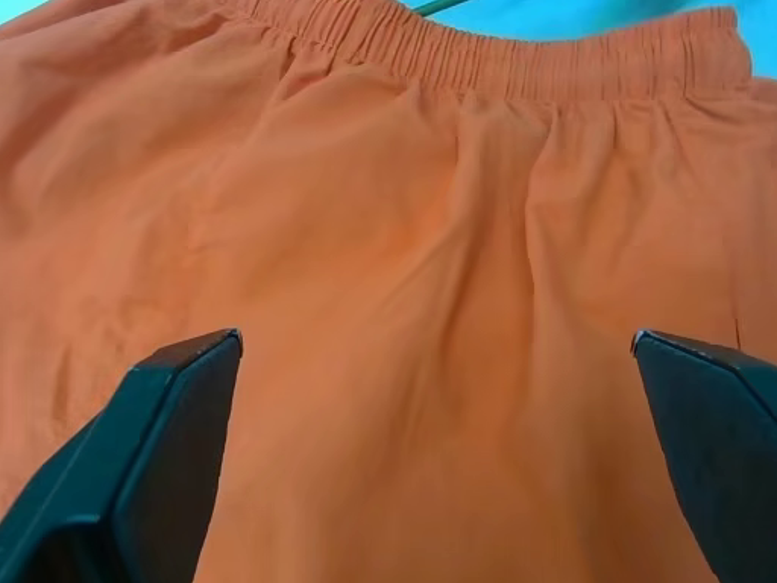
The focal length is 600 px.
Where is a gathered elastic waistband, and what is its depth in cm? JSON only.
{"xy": [691, 53], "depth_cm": 20.0}
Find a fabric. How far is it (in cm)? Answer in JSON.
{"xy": [437, 220], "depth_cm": 19.5}
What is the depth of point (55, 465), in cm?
6.5
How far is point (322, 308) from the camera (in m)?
0.188
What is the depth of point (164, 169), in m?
0.214
